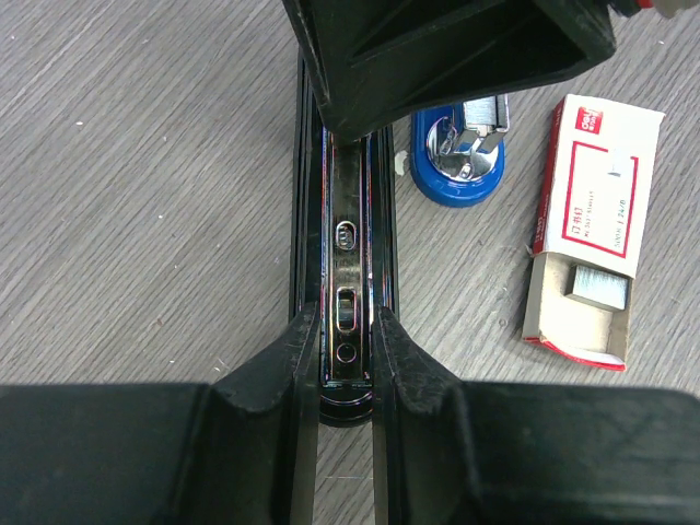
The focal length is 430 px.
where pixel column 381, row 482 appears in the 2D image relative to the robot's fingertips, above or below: below
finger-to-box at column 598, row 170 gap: 4.5 inches
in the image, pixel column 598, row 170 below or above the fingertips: above
